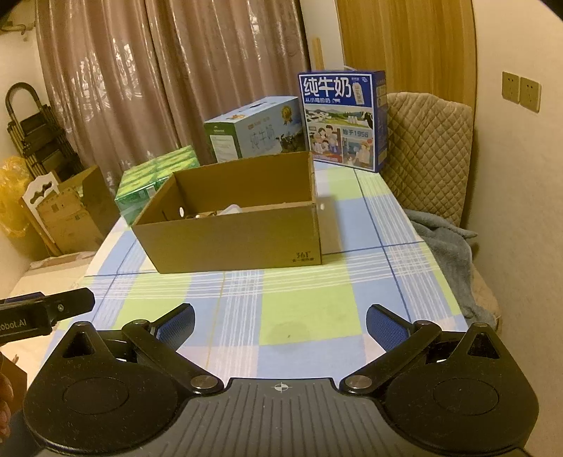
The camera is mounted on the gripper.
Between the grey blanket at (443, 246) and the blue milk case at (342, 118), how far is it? I get 49.0 centimeters.
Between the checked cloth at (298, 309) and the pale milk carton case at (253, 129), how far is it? I get 45.5 centimeters.
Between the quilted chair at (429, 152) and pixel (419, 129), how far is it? I get 8.6 centimeters.
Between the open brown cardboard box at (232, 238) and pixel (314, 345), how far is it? I get 21.1 centimeters.
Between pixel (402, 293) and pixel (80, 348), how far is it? I get 41.0 centimeters.
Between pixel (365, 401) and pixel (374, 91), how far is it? I get 65.5 centimeters.
